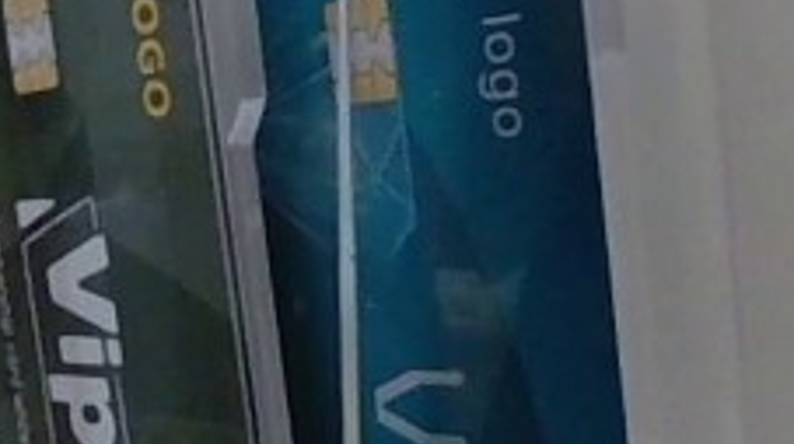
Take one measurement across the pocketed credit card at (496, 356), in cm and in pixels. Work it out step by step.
Actual size: about 3.1 cm
Edges: (288, 378), (615, 345)
Size in the image = sqrt((615 - 288)^2 + (378 - 345)^2) = 329 px
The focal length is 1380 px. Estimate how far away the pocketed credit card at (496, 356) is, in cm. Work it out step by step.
Depth = focal length * actual size / size in the image = 1380 * 3.1 / 329 = 13.0 cm
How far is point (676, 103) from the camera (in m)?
0.179
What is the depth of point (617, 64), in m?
0.176
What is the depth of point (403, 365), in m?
0.131
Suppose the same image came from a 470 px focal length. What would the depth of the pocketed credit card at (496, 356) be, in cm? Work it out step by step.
Depth = focal length * actual size / size in the image = 470 * 3.1 / 329 = 4.4 cm
